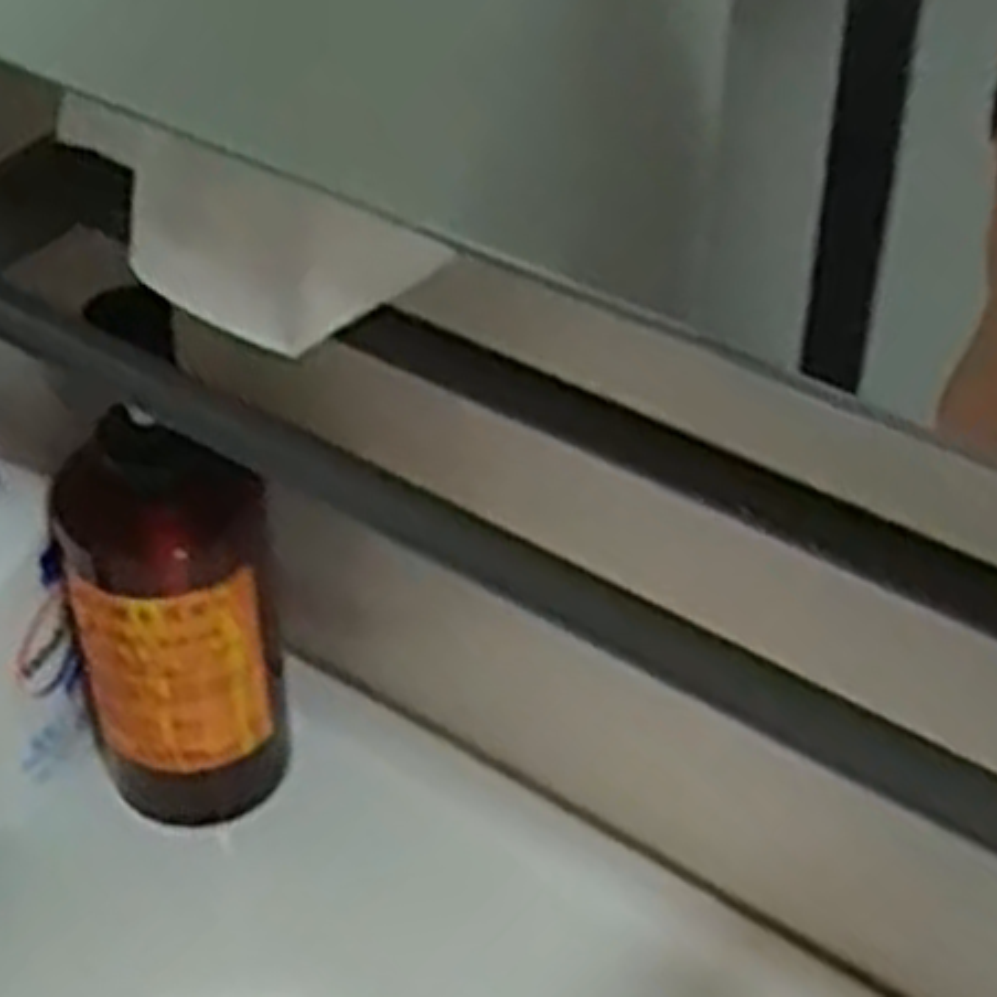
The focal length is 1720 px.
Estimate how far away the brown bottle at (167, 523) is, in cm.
60.3
